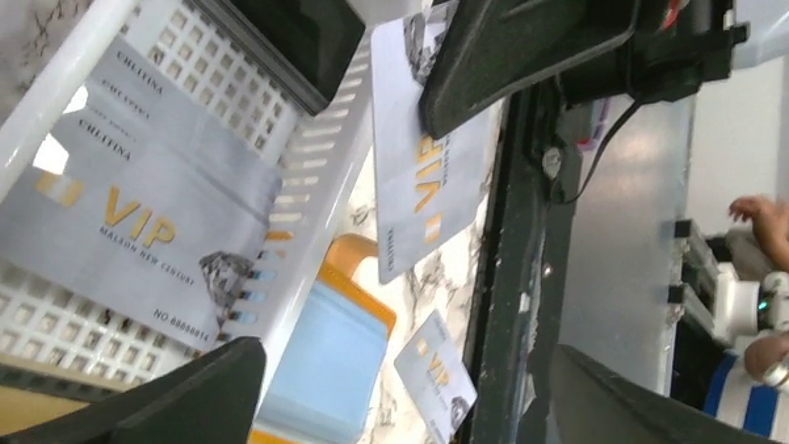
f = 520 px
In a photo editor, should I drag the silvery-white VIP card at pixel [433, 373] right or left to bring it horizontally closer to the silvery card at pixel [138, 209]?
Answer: left
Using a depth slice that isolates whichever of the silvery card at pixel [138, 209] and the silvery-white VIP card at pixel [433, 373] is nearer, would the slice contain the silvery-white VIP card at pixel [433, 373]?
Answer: no
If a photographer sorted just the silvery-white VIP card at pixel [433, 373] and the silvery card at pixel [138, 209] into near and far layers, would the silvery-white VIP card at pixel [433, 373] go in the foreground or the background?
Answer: the background
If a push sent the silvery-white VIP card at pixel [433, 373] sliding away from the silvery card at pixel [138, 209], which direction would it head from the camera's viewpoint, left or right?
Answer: right
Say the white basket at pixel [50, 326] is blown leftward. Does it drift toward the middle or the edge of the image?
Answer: the edge
